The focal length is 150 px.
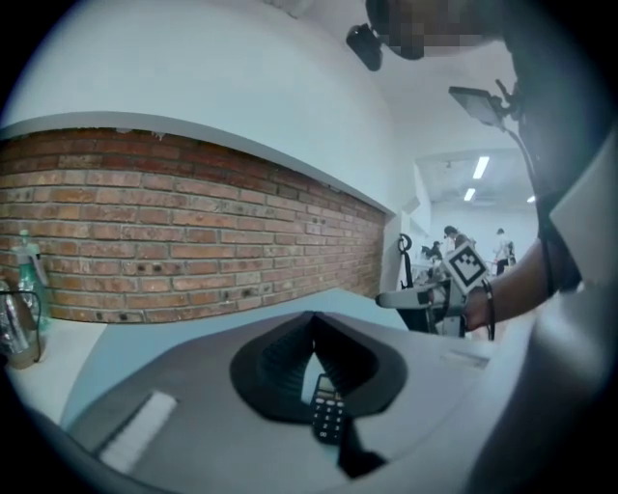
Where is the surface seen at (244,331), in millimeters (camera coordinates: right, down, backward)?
(-38, 52, -74)

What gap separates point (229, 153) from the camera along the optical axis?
479 millimetres

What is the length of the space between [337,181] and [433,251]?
11.866 feet

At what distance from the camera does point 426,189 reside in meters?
3.954

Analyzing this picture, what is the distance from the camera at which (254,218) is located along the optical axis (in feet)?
1.910

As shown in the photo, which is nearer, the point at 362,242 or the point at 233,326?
the point at 233,326

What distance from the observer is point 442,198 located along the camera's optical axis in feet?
13.851

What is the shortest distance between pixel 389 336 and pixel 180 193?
620mm

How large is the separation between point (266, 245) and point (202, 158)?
42.8 cm

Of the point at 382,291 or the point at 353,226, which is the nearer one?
the point at 353,226

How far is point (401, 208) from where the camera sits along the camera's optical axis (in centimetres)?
143.8

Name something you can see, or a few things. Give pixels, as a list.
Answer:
- calculator (328,417)

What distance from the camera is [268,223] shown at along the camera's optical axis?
2.060 feet

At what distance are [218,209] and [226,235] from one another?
101 millimetres

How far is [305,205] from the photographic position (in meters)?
0.759

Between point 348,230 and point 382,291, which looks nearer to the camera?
point 348,230

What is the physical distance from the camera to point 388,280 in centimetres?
150.0

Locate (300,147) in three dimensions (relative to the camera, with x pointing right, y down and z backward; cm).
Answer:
(-3.8, -39.9, -54.5)
